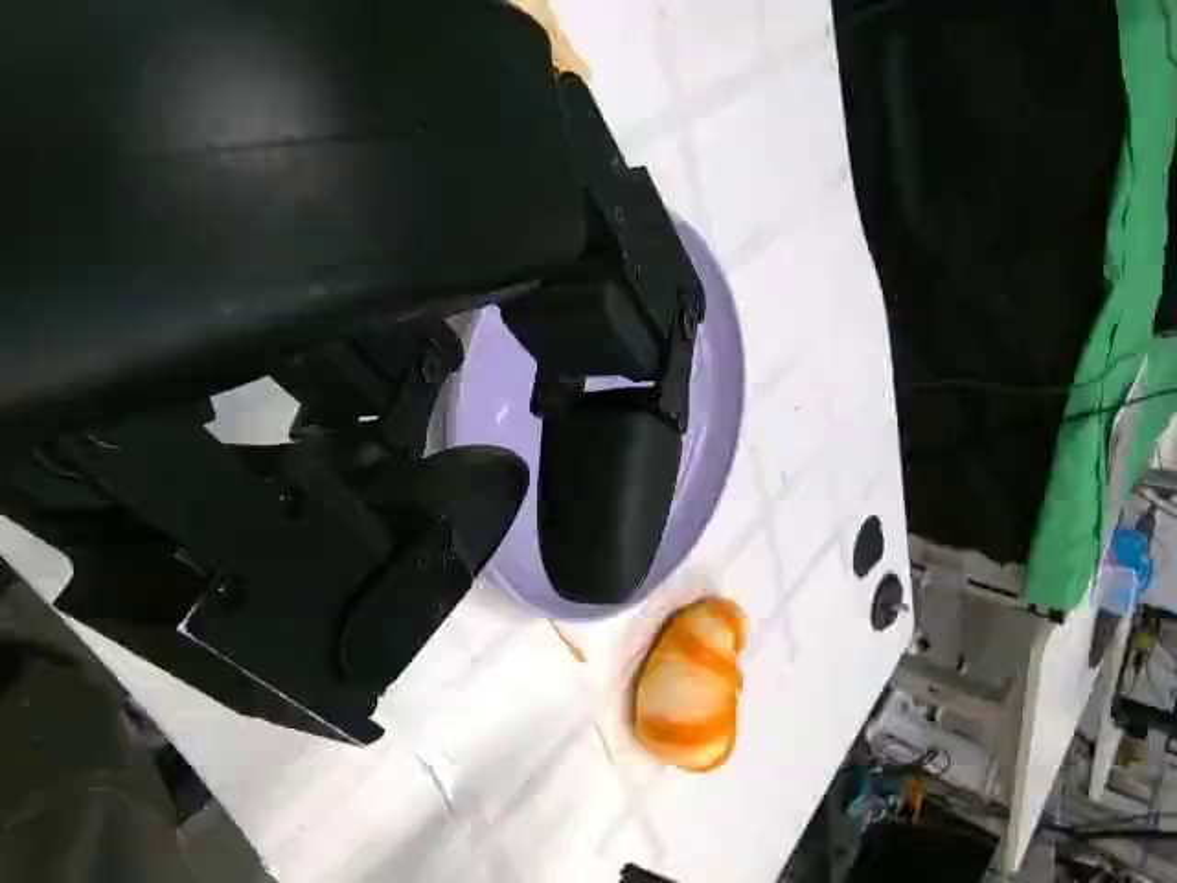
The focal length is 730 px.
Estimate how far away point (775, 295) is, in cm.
46.8
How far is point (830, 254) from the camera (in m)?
0.51
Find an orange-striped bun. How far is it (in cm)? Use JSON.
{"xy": [688, 683], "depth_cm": 40.4}
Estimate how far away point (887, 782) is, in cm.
128.7
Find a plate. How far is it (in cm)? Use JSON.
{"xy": [716, 394], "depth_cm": 40.5}
